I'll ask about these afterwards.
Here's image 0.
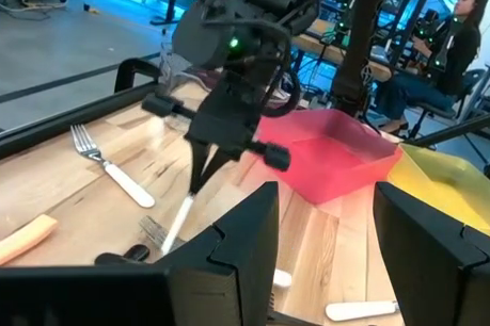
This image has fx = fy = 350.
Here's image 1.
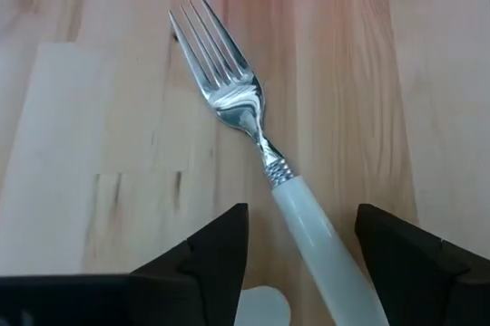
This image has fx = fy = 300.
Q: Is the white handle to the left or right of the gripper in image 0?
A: left
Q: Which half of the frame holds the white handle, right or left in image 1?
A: right
